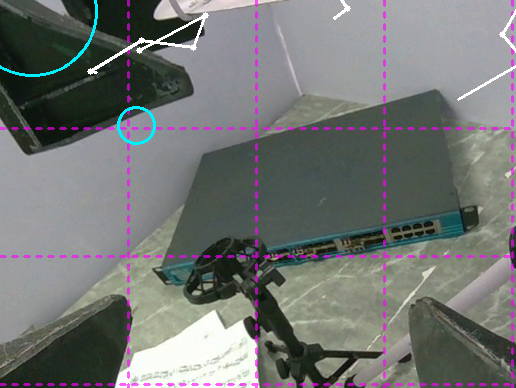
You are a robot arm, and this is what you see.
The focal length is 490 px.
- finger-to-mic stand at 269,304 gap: 287 mm
